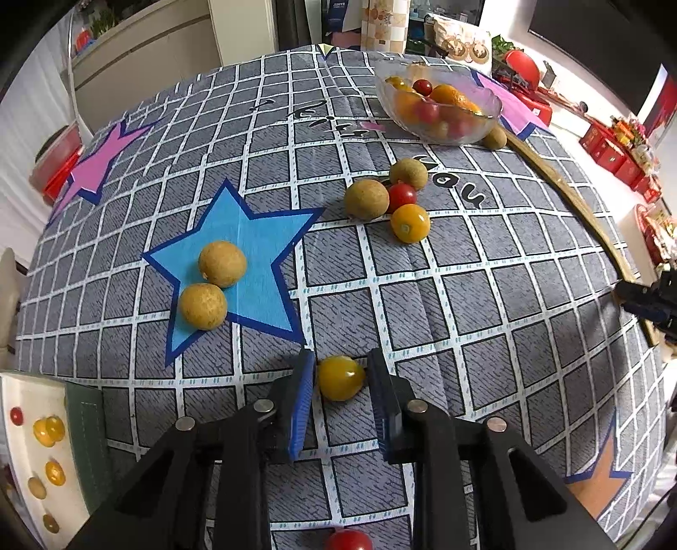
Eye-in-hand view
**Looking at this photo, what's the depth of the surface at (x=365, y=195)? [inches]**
It's 5.6 in away.

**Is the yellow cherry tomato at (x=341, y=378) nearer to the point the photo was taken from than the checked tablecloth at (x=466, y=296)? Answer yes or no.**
yes

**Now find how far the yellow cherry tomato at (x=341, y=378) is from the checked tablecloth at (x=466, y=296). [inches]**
Around 3.4 in, point to point.

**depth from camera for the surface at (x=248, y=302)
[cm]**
The surface at (x=248, y=302) sits about 13.8 cm away.

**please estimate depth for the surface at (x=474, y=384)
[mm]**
The camera is 122 mm from the surface at (x=474, y=384).

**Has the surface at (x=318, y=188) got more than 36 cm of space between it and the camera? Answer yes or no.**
no

